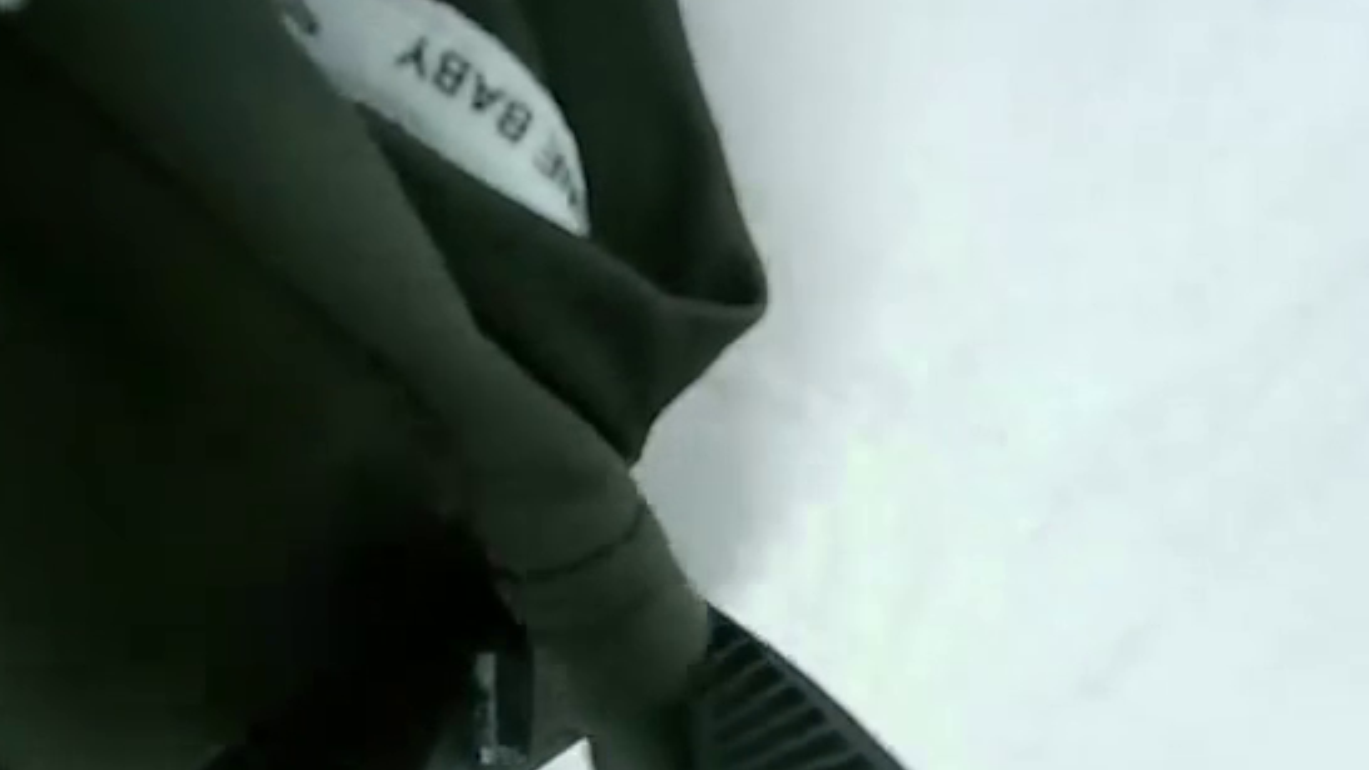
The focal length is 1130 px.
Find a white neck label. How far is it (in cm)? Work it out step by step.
Pixel: (440, 89)
Opposite edges: (410, 136), (479, 28)
Apparent size = sqrt((479 - 410)^2 + (136 - 28)^2) = 128 px
Physical size: about 1.0 cm
Distance = focal length * physical size / apparent size = 1130 * 1.0 / 128 = 8.8 cm
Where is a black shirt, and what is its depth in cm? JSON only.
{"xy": [141, 412], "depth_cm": 11.2}
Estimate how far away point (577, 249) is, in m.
0.097
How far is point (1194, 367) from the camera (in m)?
0.102
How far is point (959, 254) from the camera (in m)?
0.099
